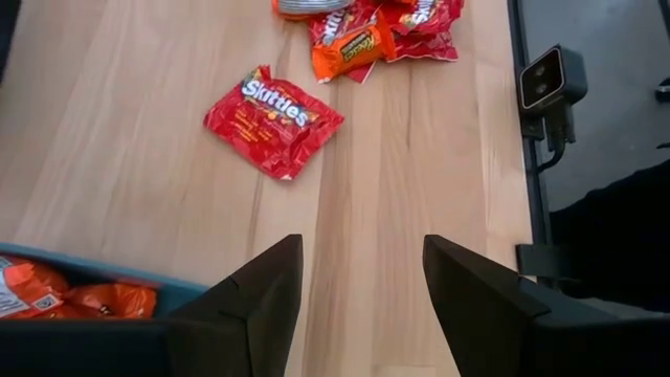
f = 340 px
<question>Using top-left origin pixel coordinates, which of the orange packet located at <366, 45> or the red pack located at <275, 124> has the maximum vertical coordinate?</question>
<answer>the red pack</answer>
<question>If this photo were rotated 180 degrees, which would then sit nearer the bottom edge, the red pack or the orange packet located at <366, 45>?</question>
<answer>the orange packet</answer>
